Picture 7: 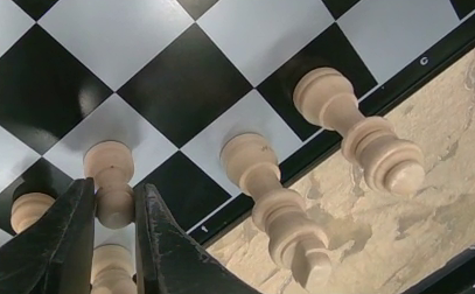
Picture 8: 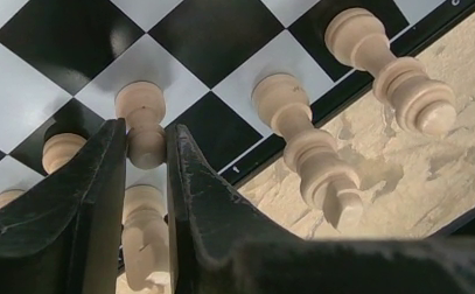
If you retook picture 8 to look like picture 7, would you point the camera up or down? up
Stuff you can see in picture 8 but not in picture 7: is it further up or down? down
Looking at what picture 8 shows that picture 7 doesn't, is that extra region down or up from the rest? down
